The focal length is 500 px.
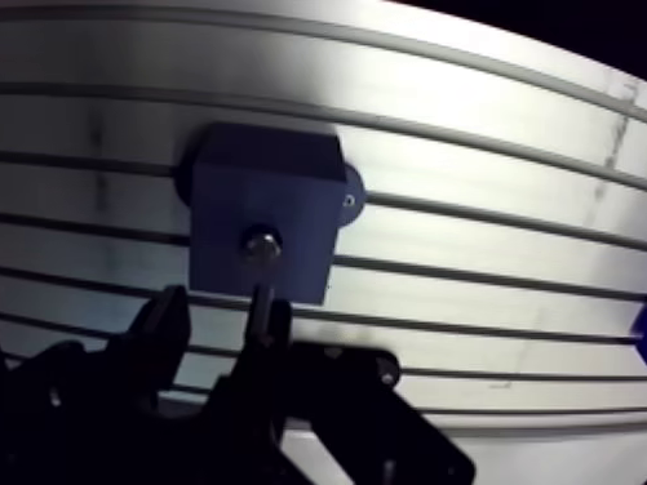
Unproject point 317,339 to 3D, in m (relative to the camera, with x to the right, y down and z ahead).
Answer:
(-0.005, 0.076, 0.382)

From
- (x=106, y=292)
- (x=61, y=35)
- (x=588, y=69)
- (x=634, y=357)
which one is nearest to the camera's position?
(x=61, y=35)

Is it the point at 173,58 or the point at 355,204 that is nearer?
the point at 173,58

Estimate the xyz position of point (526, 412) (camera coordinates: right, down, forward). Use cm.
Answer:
(20.3, 16.7, 44.3)

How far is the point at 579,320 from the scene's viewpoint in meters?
0.38

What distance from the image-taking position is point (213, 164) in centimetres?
22.9

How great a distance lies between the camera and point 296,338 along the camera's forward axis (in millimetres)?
377

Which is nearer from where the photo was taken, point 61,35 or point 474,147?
point 61,35

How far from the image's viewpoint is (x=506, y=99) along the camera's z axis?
0.28 m

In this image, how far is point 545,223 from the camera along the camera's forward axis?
33.7 centimetres

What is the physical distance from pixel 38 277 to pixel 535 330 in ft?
1.33

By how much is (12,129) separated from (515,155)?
33.7cm

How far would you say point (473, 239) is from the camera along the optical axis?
33.4cm

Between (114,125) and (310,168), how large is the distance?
13.5 cm

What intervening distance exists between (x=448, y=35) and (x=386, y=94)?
52 millimetres

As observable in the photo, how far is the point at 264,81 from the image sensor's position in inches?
10.85

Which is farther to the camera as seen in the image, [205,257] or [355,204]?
[355,204]

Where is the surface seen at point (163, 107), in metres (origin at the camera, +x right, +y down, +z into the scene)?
(-0.096, -0.082, 0.280)

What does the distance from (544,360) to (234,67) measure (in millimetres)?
348

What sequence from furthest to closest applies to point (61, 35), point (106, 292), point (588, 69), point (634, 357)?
point (634, 357)
point (106, 292)
point (588, 69)
point (61, 35)

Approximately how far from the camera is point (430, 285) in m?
0.35

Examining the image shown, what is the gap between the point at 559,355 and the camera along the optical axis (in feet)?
1.31

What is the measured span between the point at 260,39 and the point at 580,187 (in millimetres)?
236
